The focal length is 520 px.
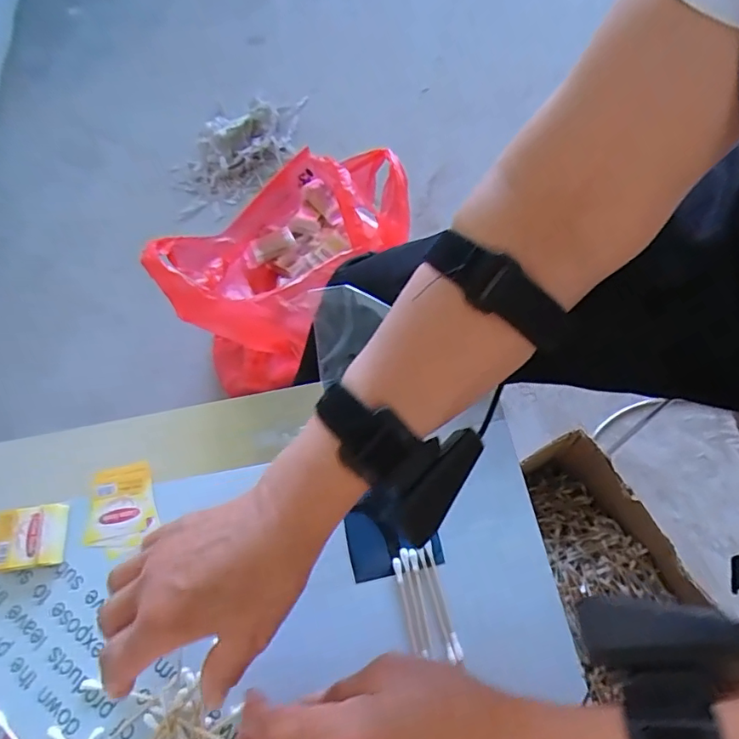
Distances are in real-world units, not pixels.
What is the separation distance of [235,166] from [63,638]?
1.01 meters

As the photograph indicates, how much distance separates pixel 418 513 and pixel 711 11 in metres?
0.25

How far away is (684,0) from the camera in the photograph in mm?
185

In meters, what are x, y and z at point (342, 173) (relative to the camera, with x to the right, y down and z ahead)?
(-0.044, -0.320, 0.858)

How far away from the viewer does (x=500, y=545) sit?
34.2cm

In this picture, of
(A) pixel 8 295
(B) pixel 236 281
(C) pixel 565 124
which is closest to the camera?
(C) pixel 565 124

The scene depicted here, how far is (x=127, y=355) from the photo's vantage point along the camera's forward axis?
1.17 metres

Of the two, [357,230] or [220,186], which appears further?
[220,186]

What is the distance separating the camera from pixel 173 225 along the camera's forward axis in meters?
1.15

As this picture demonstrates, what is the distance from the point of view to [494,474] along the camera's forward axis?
0.35 metres

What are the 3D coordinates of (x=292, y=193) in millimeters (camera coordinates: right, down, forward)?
(-139, -316, 944)

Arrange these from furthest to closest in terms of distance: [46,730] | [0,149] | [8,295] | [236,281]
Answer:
[0,149] > [8,295] > [236,281] > [46,730]

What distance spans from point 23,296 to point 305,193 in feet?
2.15

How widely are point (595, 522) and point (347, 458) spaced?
0.56m

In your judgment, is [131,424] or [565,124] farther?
[131,424]

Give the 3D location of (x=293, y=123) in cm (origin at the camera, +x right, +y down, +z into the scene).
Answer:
(-17.7, -57.6, 123.5)

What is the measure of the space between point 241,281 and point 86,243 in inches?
21.67

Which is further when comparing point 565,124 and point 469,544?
point 469,544

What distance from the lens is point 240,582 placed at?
26.1 centimetres

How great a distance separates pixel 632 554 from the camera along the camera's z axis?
0.66 meters

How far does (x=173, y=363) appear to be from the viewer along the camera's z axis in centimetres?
120.4

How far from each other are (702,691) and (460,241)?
0.758ft

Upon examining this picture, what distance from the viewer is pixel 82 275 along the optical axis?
1154 mm
